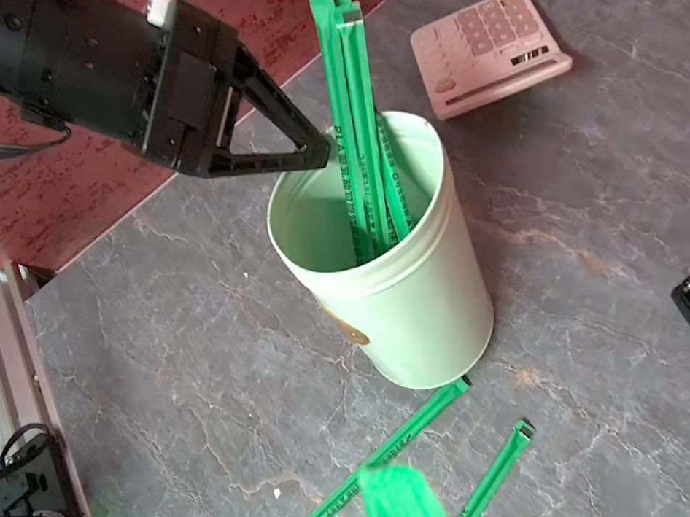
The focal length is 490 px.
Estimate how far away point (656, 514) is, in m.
0.32
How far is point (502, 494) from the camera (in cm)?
34.8
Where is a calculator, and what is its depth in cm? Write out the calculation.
Position in the image: (487, 52)
Opposite edges: (422, 77), (546, 27)
Apparent size = sqrt((546 - 422)^2 + (77 - 27)^2) = 134 px
Physical size ≈ 11.8 cm
Distance from the camera = focal length * physical size / apparent size = 490 * 11.8 / 134 = 43.1 cm
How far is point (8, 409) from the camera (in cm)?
48.3
